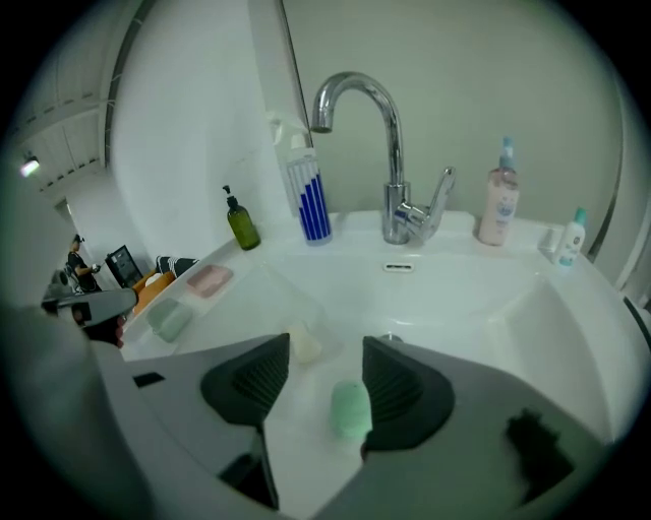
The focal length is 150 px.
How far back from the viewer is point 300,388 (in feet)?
0.706

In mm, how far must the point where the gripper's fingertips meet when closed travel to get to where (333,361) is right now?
196

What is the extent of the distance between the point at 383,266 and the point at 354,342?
0.157 m

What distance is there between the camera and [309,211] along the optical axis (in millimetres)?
274

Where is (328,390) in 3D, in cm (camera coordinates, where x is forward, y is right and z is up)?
(21.2, -0.2, -21.8)

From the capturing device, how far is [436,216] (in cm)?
18.1

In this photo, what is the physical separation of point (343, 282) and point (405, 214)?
0.168 metres

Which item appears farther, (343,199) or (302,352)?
(343,199)

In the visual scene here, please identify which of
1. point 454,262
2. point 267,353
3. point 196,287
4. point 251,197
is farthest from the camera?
point 251,197

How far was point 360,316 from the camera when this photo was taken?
1.030ft

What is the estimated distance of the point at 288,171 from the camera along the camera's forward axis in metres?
0.240

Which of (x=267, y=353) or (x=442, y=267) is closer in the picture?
(x=267, y=353)

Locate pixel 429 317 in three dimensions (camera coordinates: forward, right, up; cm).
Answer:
(25.9, 19.8, -11.1)

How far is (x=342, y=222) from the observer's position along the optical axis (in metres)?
0.343

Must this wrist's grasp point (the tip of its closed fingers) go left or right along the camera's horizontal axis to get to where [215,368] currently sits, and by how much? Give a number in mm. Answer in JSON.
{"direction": "left", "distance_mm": 35}

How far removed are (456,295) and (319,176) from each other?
1.072ft

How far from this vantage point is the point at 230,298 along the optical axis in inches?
10.54

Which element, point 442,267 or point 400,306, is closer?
point 442,267

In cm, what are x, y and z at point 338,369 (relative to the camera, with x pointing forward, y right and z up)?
(24.0, 1.6, -19.4)

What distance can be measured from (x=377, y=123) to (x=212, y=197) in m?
0.599

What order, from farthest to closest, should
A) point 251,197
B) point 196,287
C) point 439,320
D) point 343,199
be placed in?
point 343,199 → point 251,197 → point 196,287 → point 439,320

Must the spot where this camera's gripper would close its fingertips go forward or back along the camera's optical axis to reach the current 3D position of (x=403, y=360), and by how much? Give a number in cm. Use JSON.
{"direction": "back", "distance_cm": 4.7}

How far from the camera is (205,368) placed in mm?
41

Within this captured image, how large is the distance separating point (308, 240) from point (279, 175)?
0.196m

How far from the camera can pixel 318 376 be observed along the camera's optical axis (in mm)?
232

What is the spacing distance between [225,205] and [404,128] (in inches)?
24.04

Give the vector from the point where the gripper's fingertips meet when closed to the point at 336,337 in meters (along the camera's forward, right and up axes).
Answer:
(0.180, 0.021, -0.101)
